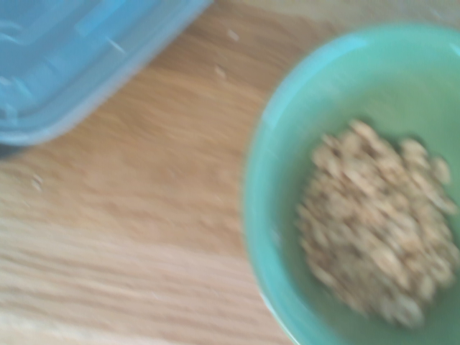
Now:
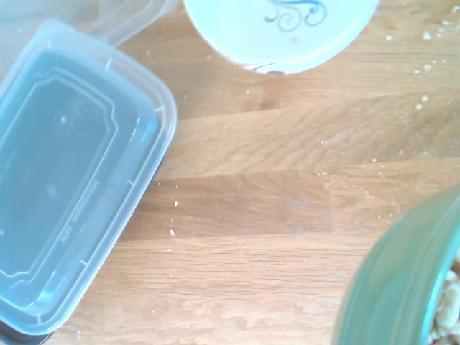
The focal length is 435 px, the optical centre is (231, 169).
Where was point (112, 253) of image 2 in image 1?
[123, 79]
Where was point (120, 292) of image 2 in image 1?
[123, 135]
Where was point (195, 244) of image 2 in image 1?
[251, 96]
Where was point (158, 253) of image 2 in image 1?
[195, 96]
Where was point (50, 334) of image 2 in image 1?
[25, 147]
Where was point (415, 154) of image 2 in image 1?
out of view
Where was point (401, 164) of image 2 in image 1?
out of view
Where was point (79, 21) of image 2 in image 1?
out of view
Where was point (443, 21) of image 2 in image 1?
out of view
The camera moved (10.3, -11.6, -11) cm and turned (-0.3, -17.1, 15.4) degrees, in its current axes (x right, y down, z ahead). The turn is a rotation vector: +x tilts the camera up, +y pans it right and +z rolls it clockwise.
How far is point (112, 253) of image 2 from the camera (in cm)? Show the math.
In image 1: (123, 79)
Lens distortion: small
With the camera's turn undone = (123, 79) rotated by (0.3, 17.1, -15.4) degrees = (234, 94)
Parallax in y = 94 - 253 = -159 px
Pixels from centre = 94 - 169 = -75 px
Depth = (focal length * move down - pixels from centre * move ahead) / parallax = (435 * (-11.6) - (-75) * (-11)) / (-159) = (-5046 - 825) / (-159) = -5871 / (-159) = 36.9 cm
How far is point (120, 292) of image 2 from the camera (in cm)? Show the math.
In image 1: (123, 135)
Lens distortion: small
With the camera's turn undone = (123, 135) rotated by (0.3, 17.1, -15.4) degrees = (248, 146)
Parallax in y = 146 - 292 = -146 px
Pixels from centre = 146 - 169 = -23 px
Depth = (focal length * move down - pixels from centre * move ahead) / parallax = (435 * (-11.6) - (-23) * (-11)) / (-146) = (-5046 - 253) / (-146) = -5299 / (-146) = 36.3 cm
